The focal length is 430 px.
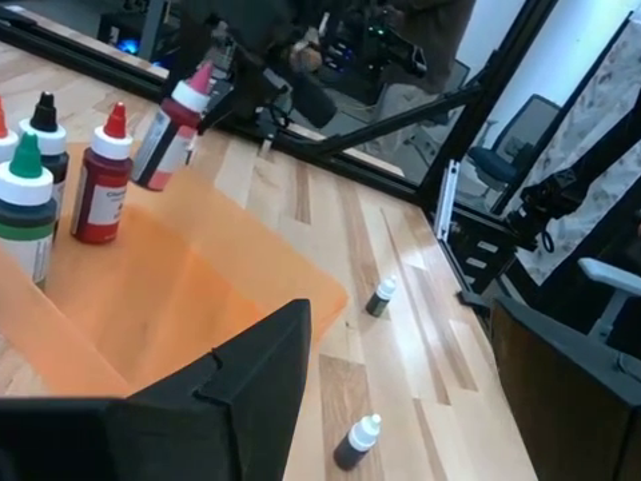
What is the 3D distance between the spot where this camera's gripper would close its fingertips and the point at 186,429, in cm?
6.8

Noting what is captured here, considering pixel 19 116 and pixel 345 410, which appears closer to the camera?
pixel 345 410

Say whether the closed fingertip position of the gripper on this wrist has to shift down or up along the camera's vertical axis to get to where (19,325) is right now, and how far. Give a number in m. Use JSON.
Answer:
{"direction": "down", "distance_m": 0.031}

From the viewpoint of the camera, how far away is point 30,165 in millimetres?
270

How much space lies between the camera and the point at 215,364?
0.073 meters

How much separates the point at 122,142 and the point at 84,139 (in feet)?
0.745

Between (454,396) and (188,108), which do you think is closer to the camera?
(188,108)

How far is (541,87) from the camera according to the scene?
3.747 m

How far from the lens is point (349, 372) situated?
38.7 centimetres

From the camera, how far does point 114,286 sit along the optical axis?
36.5 cm

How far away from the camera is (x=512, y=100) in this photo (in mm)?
3934

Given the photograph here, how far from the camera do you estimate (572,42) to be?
11.718ft

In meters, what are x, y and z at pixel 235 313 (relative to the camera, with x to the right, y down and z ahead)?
(-0.074, 0.065, 0.393)

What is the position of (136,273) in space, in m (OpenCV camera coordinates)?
(-0.156, 0.028, 0.387)

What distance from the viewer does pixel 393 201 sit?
810 mm

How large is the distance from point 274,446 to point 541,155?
363.2 centimetres

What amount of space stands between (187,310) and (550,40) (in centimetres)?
433.8

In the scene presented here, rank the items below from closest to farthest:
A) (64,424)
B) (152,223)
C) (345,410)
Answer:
(64,424) → (345,410) → (152,223)

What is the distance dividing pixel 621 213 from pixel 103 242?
2538 mm

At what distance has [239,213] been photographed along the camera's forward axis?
40.4 cm

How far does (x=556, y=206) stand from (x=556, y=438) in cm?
89.9

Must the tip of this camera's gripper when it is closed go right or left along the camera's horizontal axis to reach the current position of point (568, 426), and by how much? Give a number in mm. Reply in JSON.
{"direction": "right", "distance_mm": 20}

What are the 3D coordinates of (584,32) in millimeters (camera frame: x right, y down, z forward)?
(2266, -1789, 3487)

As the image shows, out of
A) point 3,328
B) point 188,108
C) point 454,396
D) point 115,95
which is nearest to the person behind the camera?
point 3,328

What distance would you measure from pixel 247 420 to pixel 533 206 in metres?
0.937

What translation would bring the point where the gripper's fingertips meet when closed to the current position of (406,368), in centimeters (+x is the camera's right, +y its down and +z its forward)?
(6.5, 10.6, 31.3)
